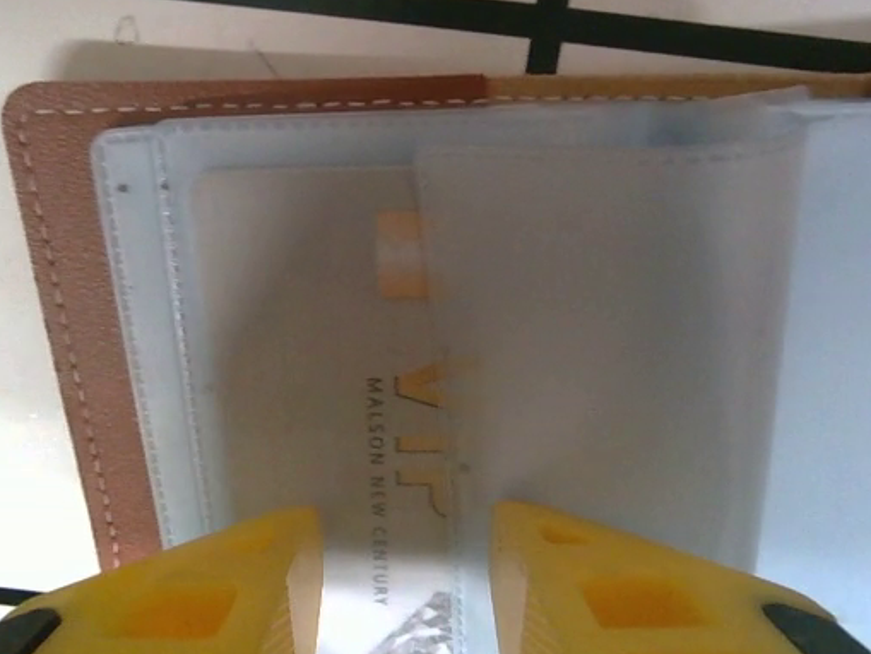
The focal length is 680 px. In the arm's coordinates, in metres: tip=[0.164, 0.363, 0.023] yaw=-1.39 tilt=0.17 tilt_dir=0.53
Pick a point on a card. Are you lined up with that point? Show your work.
Card: at (324, 372)
Going straight down, the gripper lands at: (407, 528)
Gap right in the image ≈ -0.010 m
Gap up in the image ≈ 0.024 m
Image right, in the arm's axes = (cos(yaw), sin(yaw)) = (cos(-1.39), sin(-1.39)) = (0.180, -0.984)
Image up, in the arm's axes = (-sin(yaw), cos(yaw)) = (0.984, 0.180)
Move = gap right * image right + gap up * image up = -0.010 * (0.180, -0.984) + 0.024 * (0.984, 0.180) = (0.022, 0.014) m
New position = tip + move = (0.164, 0.363) + (0.022, 0.014) = (0.186, 0.377) m
Length of the move = sqrt(0.022^2 + 0.014^2) = 0.026 m
Lined up (within 0.02 m)? 0.026 >= 0.02, so no
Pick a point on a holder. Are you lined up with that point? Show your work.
Holder: at (53, 321)
Going straight down, the gripper lands at: (407, 528)
Gap right in the image ≈ -0.049 m
Gap up in the image ≈ 0.030 m
Image right, in the arm's axes = (cos(yaw), sin(yaw)) = (cos(-1.39), sin(-1.39)) = (0.180, -0.984)
Image up, in the arm's axes = (-sin(yaw), cos(yaw)) = (0.984, 0.180)
Move = gap right * image right + gap up * image up = -0.049 * (0.180, -0.984) + 0.030 * (0.984, 0.180) = (0.021, 0.054) m
New position = tip + move = (0.164, 0.363) + (0.021, 0.054) = (0.185, 0.417) m
Length of the move = sqrt(0.021^2 + 0.054^2) = 0.058 m
Lined up (within 0.02 m)? 0.058 >= 0.02, so no
